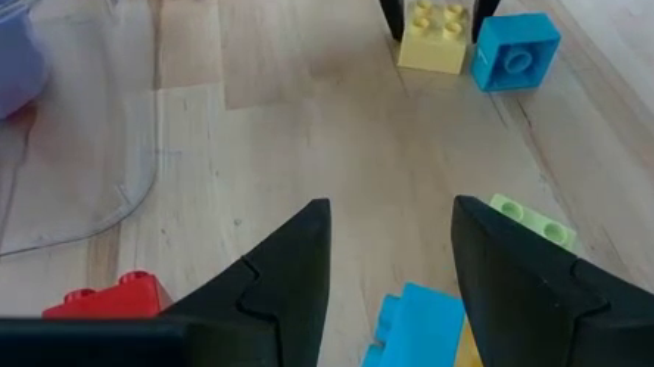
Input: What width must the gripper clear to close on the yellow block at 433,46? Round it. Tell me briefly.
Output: That'd be about 0.03 m.
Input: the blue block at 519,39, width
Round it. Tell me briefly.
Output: Best guess: 0.04 m.
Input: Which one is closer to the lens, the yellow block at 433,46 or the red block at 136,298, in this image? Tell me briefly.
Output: The red block is nearer the lens.
